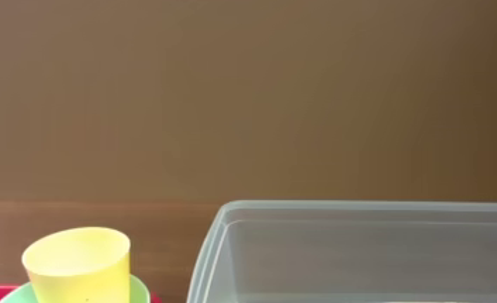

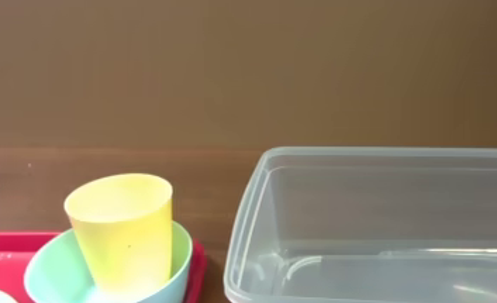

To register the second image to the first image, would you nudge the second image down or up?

down

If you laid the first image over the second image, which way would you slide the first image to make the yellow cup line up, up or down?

up

